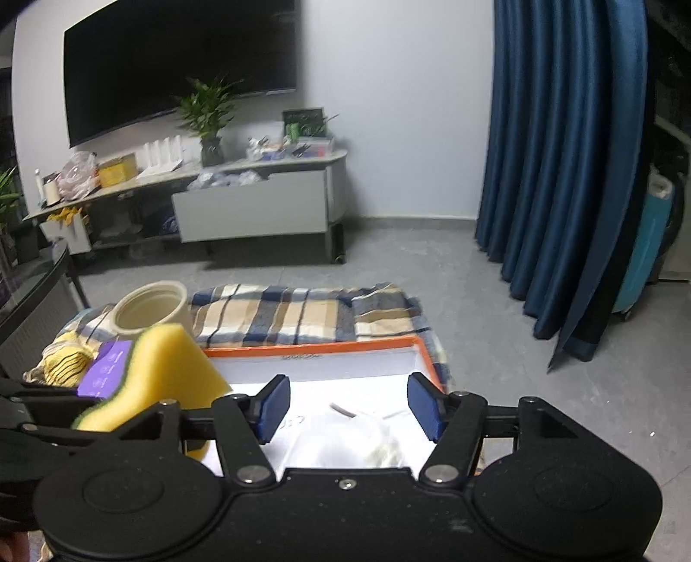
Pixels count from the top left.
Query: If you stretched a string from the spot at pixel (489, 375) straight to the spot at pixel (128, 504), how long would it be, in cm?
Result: My estimate is 91.3 centimeters.
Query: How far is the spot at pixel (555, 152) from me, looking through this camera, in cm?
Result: Close to 77.7 centimeters.
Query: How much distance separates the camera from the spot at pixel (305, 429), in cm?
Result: 27.1 centimeters, roughly.
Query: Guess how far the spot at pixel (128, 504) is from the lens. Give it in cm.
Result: Maybe 3.7 centimeters.
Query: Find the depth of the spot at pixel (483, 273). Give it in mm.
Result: Its depth is about 1291 millimeters.
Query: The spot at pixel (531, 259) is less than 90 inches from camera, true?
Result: Yes
